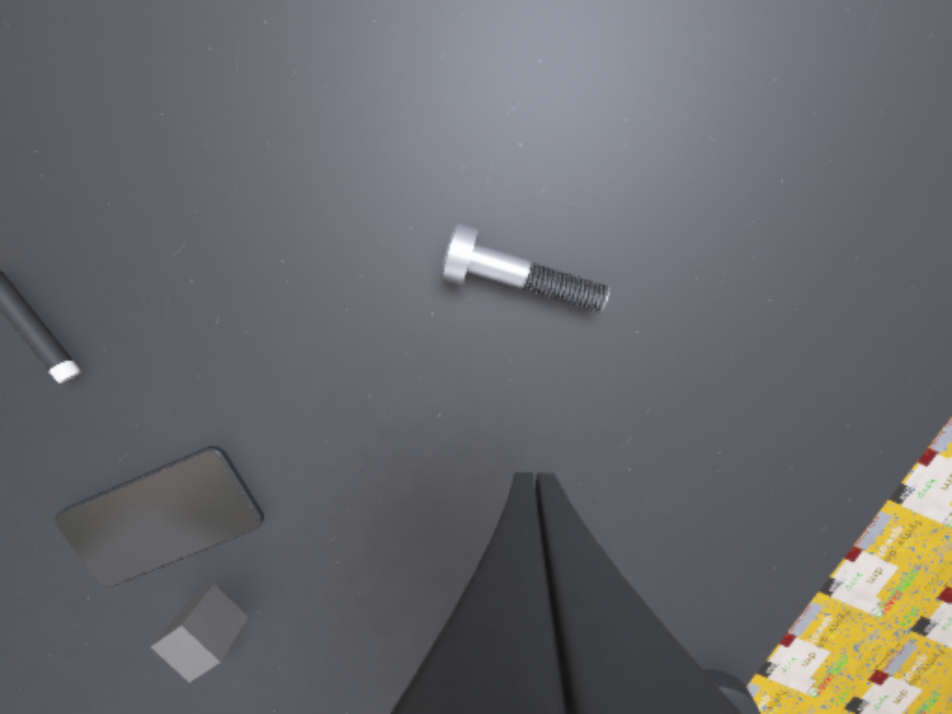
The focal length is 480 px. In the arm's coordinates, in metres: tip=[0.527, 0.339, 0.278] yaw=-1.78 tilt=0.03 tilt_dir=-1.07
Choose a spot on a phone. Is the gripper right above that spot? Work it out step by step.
Phone: pixel (160, 517)
Going straight down, the gripper lands at: (505, 322)
Gap right in the picture ≈ -0.275 m
Gap up in the picture ≈ -0.163 m
Picture right, in the arm's axes = (cos(yaw), sin(yaw)) = (cos(-1.78), sin(-1.78)) = (-0.208, -0.978)
Picture up, in the arm's axes = (-sin(yaw), cos(yaw)) = (0.978, -0.208)
Move = gap right × picture right + gap up × picture up = -0.275 × (-0.208, -0.978) + (-0.163) × (0.978, -0.208) = (-0.102, 0.303) m
New position = tip + move = (0.527, 0.339) + (-0.102, 0.303) = (0.425, 0.642) m
Distance to move = √((-0.102)² + 0.303²) = 0.320 m
Lined up (within 0.02 m)? 0.320 ≥ 0.02, so no
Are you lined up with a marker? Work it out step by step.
Marker: pixel (36, 333)
Going straight down, the gripper lands at: (505, 322)
Gap right in the picture ≈ -0.338 m
Gap up in the picture ≈ -0.009 m
Picture right, in the arm's axes = (cos(yaw), sin(yaw)) = (cos(-1.78), sin(-1.78)) = (-0.208, -0.978)
Picture up, in the arm's axes = (-sin(yaw), cos(yaw)) = (0.978, -0.208)
Move = gap right × picture right + gap up × picture up = -0.338 × (-0.208, -0.978) + (-0.009) × (0.978, -0.208) = (0.062, 0.332) m
New position = tip + move = (0.527, 0.339) + (0.062, 0.332) = (0.589, 0.671) m
Distance to move = √(0.062² + 0.332²) = 0.338 m
Lined up (within 0.02 m)? 0.338 ≥ 0.02, so no
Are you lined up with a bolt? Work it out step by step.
Bolt: pixel (517, 272)
Going straight down, the gripper lands at: (505, 322)
Gap right in the picture ≈ 0.006 m
Gap up in the picture ≈ 0.038 m
Picture right, in the arm's axes = (cos(yaw), sin(yaw)) = (cos(-1.78), sin(-1.78)) = (-0.208, -0.978)
Picture up, in the arm's axes = (-sin(yaw), cos(yaw)) = (0.978, -0.208)
Move = gap right × picture right + gap up × picture up = 0.006 × (-0.208, -0.978) + 0.038 × (0.978, -0.208) = (0.036, -0.014) m
New position = tip + move = (0.527, 0.339) + (0.036, -0.014) = (0.563, 0.325) m
Distance to move = √(0.036² + (-0.014)²) = 0.039 m
Lined up (within 0.02 m)? 0.039 ≥ 0.02, so no
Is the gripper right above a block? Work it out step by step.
Block: pixel (199, 633)
Going straight down, the gripper lands at: (505, 322)
Gap right in the picture ≈ -0.236 m
Gap up in the picture ≈ -0.243 m
Picture right, in the arm's axes = (cos(yaw), sin(yaw)) = (cos(-1.78), sin(-1.78)) = (-0.208, -0.978)
Picture up, in the arm's axes = (-sin(yaw), cos(yaw)) = (0.978, -0.208)
Move = gap right × picture right + gap up × picture up = -0.236 × (-0.208, -0.978) + (-0.243) × (0.978, -0.208) = (-0.189, 0.281) m
New position = tip + move = (0.527, 0.339) + (-0.189, 0.281) = (0.338, 0.620) m
Distance to move = √((-0.189)² + 0.281²) = 0.339 m
Lined up (within 0.02 m)? 0.339 ≥ 0.02, so no
